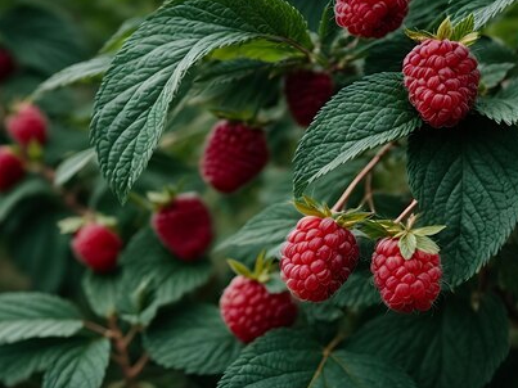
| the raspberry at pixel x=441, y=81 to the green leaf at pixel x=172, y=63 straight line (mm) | 66 |
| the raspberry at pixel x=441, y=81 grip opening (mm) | 21 |
